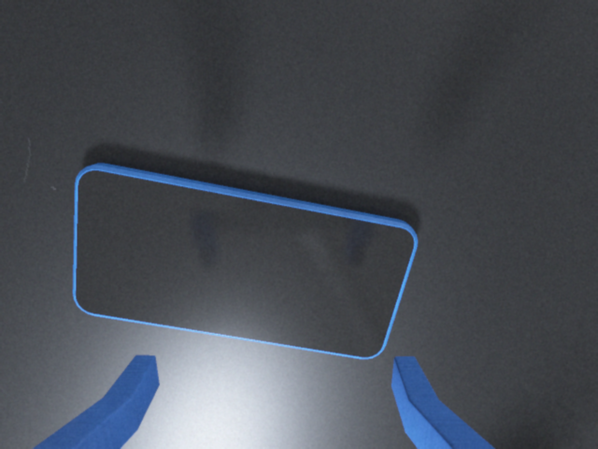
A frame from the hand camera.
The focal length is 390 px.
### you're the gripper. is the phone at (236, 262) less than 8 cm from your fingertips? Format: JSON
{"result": true}

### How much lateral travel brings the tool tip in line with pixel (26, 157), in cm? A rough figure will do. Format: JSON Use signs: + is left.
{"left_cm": 12}

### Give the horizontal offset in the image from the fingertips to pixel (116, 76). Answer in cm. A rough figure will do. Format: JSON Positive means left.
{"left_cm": 7}

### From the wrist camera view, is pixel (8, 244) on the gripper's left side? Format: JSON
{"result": true}

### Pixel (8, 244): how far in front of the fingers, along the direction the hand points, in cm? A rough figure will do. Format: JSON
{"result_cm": 6}

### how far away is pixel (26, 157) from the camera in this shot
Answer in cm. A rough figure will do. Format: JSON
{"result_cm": 18}

